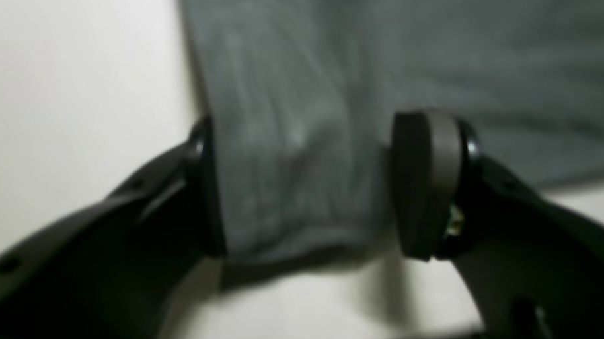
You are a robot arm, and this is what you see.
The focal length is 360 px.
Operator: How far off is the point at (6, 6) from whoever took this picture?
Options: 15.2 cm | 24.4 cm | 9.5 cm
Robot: 9.5 cm
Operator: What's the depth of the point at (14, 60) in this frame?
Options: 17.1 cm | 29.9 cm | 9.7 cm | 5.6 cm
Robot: 9.7 cm
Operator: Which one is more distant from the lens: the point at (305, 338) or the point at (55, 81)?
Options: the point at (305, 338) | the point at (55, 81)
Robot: the point at (305, 338)
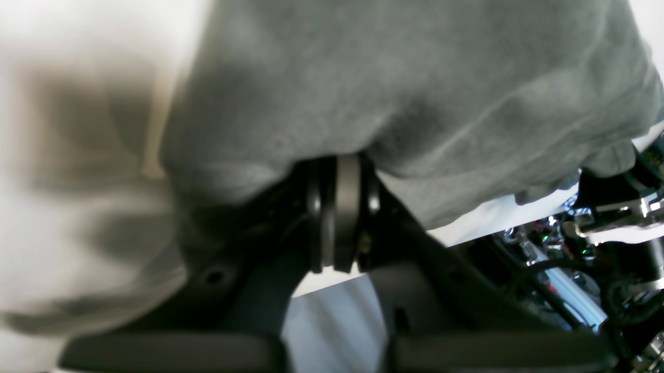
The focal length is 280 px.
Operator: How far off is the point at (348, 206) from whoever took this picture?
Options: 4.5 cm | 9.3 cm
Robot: 9.3 cm
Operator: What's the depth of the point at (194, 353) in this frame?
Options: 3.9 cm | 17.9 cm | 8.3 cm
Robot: 3.9 cm
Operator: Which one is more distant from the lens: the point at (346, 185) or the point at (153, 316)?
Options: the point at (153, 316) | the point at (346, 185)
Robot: the point at (346, 185)
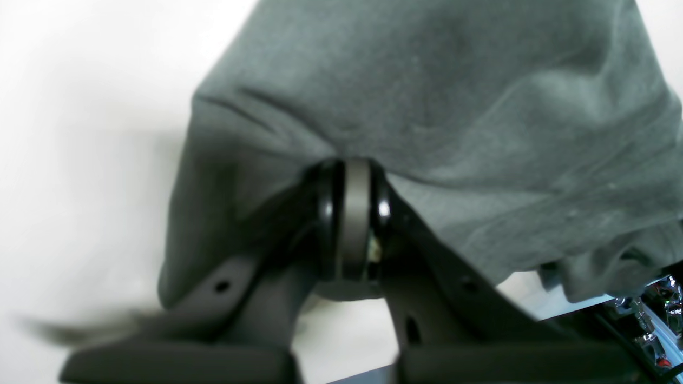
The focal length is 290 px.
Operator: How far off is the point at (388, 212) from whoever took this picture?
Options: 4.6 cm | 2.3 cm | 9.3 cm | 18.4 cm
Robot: 9.3 cm
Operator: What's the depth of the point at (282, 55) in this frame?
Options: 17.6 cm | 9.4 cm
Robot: 9.4 cm
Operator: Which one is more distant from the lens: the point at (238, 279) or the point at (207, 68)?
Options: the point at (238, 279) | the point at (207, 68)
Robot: the point at (207, 68)
